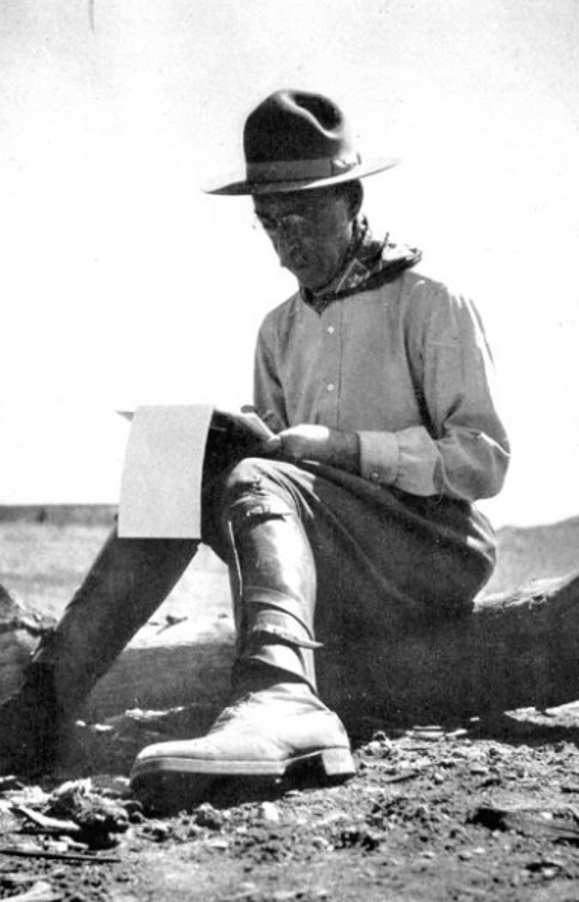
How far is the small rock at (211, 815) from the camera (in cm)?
285.0
